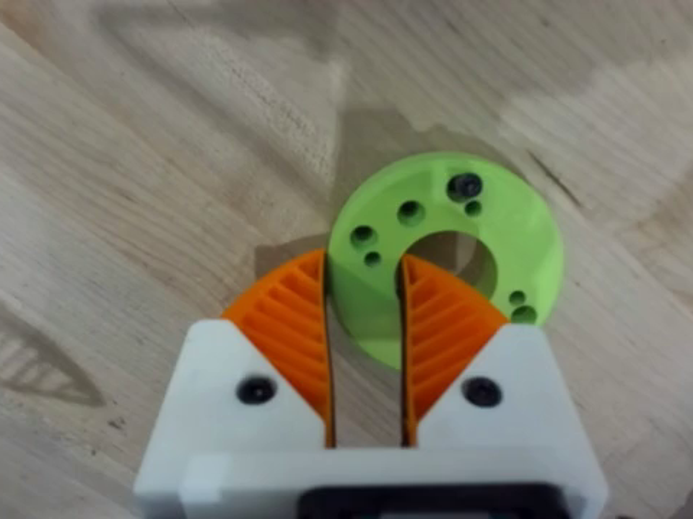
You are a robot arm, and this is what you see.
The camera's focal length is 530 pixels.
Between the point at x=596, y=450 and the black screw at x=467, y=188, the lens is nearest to the black screw at x=467, y=188.
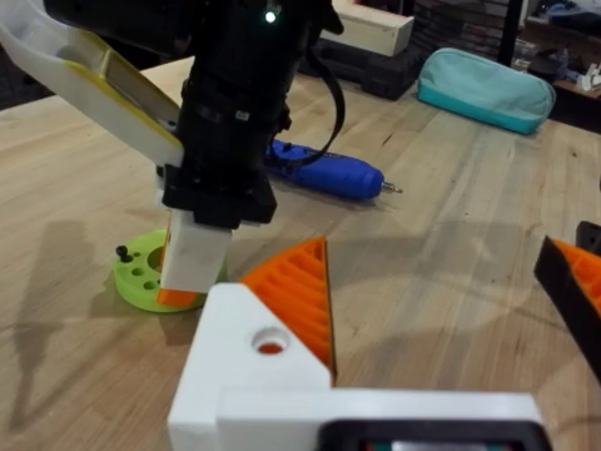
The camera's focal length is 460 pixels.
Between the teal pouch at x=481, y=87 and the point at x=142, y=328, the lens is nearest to the point at x=142, y=328.
